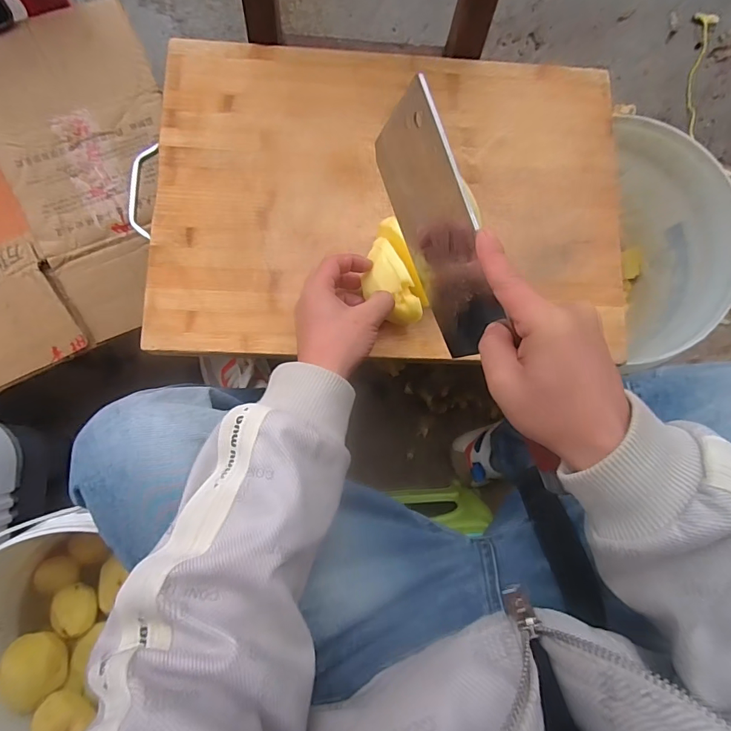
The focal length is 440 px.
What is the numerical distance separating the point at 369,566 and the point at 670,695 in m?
0.260

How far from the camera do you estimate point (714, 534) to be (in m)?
0.224

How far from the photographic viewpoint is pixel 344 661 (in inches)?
13.91

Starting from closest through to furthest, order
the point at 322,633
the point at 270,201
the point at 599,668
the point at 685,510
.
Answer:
the point at 599,668 → the point at 685,510 → the point at 322,633 → the point at 270,201

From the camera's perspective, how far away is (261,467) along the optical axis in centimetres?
28.9

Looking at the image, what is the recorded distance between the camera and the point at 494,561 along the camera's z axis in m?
0.386

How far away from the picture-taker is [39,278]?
1.659 ft

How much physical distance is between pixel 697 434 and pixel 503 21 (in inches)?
37.97

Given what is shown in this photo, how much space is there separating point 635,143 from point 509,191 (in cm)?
28.7

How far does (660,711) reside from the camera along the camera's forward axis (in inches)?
5.72

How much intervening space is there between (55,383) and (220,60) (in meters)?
0.550

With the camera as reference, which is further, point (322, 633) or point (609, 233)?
point (609, 233)

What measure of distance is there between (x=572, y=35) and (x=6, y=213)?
1041 mm

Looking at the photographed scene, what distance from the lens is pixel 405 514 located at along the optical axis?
410mm

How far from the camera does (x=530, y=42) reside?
88.0cm

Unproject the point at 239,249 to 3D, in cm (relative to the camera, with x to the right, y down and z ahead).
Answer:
(-12.9, -11.9, 44.7)

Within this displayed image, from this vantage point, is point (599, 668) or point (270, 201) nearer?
point (599, 668)

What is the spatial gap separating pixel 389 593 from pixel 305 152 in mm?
436

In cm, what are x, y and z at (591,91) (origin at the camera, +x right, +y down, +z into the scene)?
(25.7, -31.3, 50.0)

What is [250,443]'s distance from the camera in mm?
300

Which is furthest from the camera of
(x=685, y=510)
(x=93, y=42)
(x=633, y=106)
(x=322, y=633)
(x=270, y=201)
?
(x=633, y=106)

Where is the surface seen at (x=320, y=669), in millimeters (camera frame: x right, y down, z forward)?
(-36, 241, 348)

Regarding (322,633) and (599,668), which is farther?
(322,633)
